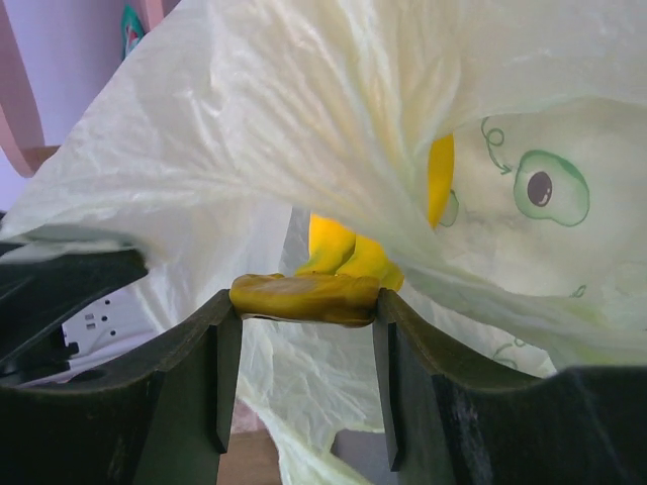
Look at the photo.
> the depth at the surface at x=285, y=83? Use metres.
0.139 m
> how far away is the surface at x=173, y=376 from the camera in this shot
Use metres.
0.079 m
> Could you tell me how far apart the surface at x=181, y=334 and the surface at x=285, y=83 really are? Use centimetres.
9.2 cm
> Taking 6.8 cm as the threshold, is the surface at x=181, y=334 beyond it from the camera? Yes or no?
yes
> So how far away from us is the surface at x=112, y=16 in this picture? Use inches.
23.2 in
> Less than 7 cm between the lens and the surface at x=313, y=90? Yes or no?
no
